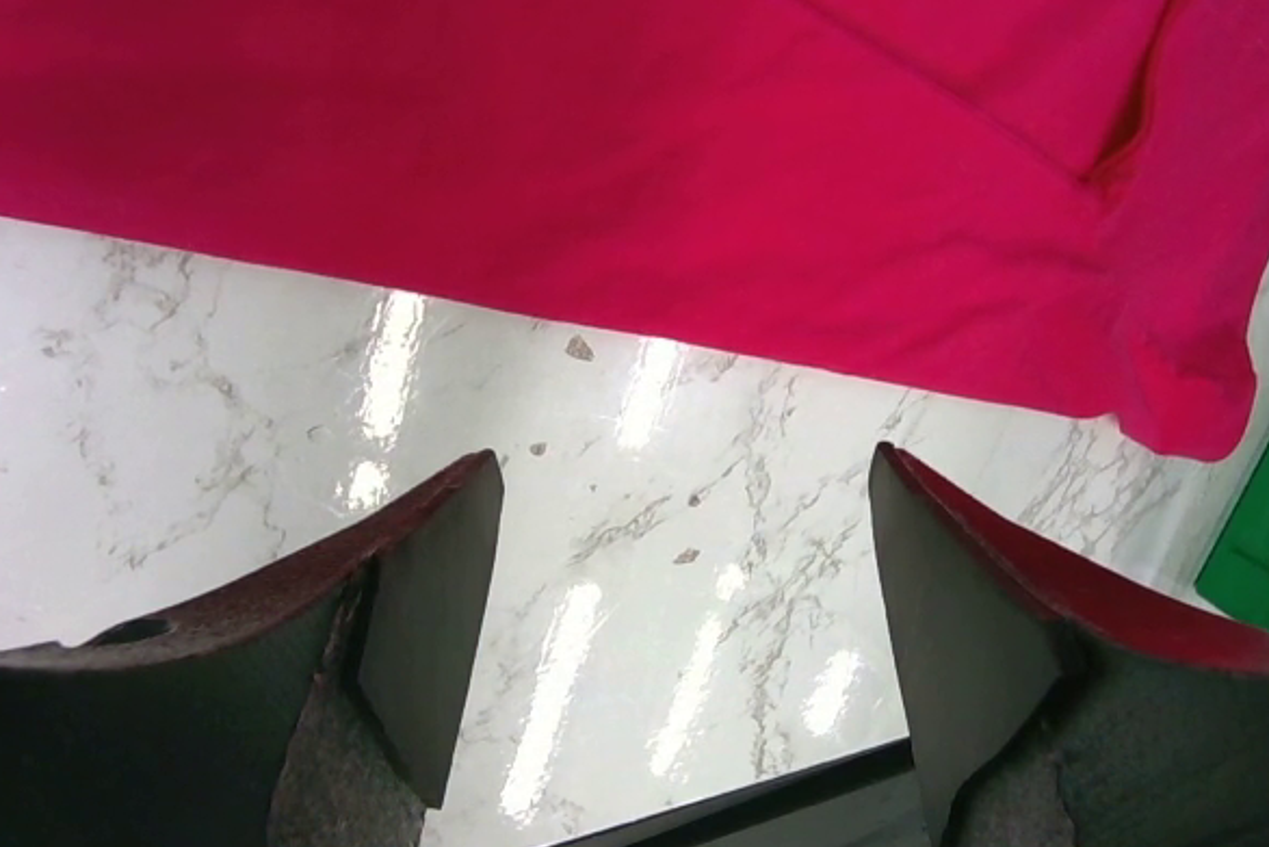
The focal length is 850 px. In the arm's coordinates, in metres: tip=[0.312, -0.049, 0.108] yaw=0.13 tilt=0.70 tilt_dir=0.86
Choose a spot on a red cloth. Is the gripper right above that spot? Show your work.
Red cloth: pixel (969, 115)
Going straight down, the gripper lands at: (487, 299)
Gap right in the picture ≈ 0.176 m
Gap up in the picture ≈ 0.032 m
Picture right, in the arm's axes = (cos(yaw), sin(yaw)) = (cos(0.13), sin(0.13)) = (0.992, 0.130)
Picture up, in the arm's axes = (-sin(yaw), cos(yaw)) = (-0.130, 0.992)
Move = gap right · picture right + gap up · picture up = 0.176 · (0.992, 0.130) + 0.032 · (-0.130, 0.992) = (0.170, 0.055) m
New position = tip + move = (0.312, -0.049) + (0.170, 0.055) = (0.482, 0.006) m
Distance to move = √(0.170² + 0.055²) = 0.179 m
Lined up (within 0.02 m)? 0.179 ≥ 0.02, so no
